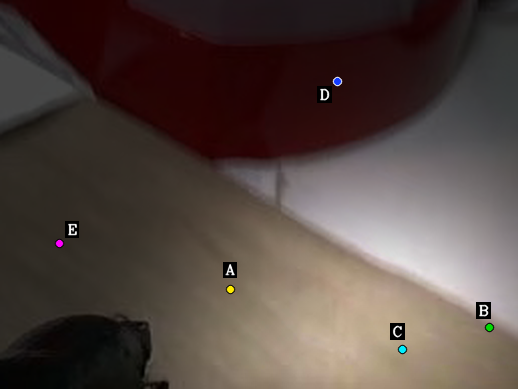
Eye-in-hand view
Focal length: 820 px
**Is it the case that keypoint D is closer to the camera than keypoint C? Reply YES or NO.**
NO

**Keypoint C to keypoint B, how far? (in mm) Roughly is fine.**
33

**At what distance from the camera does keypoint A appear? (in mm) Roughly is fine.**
255

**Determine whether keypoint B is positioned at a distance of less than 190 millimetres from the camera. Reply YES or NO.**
NO

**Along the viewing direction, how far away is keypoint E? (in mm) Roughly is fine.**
259

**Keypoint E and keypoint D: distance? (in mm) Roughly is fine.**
114

